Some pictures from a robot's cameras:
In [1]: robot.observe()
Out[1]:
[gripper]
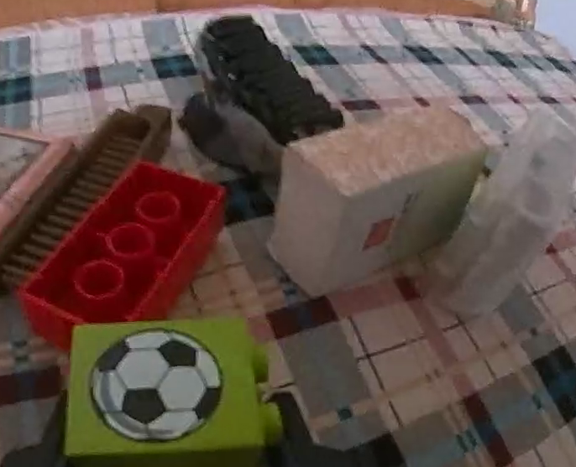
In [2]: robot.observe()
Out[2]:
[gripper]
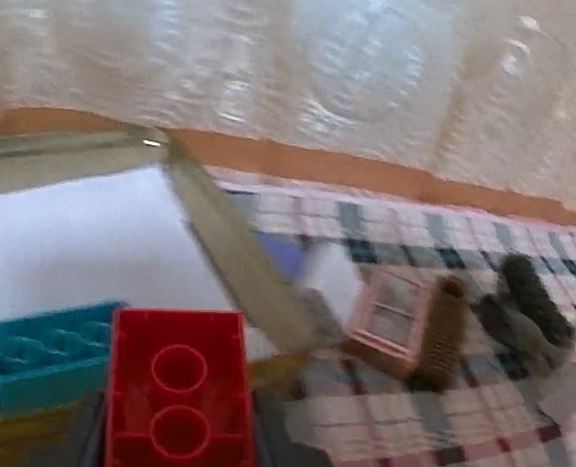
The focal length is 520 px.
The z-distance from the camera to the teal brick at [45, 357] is 170 mm.
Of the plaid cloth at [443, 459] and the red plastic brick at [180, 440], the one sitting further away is the plaid cloth.
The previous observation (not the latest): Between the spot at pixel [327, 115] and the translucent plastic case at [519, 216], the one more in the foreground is the translucent plastic case at [519, 216].
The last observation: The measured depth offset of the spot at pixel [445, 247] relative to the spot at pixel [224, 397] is 297 mm.
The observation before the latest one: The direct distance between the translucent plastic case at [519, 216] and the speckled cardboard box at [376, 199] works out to 42 mm.
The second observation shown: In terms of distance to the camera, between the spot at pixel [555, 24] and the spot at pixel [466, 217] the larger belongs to the spot at pixel [466, 217].
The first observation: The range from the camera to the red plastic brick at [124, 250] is 142 mm.
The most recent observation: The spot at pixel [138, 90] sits 342 mm from the camera.
